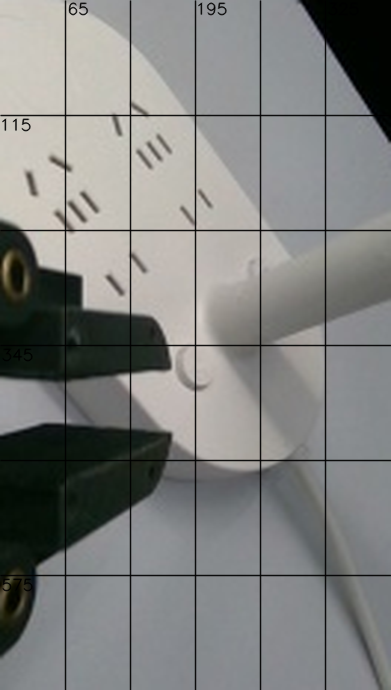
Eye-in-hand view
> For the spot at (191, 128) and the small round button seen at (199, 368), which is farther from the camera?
the spot at (191, 128)
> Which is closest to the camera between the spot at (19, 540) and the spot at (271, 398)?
the spot at (19, 540)
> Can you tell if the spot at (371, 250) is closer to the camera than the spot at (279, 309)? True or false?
true
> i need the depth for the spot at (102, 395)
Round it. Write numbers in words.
twenty centimetres
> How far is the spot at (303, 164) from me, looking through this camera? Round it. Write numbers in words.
thirty-four centimetres
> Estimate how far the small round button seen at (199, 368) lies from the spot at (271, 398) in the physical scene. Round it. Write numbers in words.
three centimetres
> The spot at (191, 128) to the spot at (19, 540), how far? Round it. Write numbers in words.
twenty centimetres
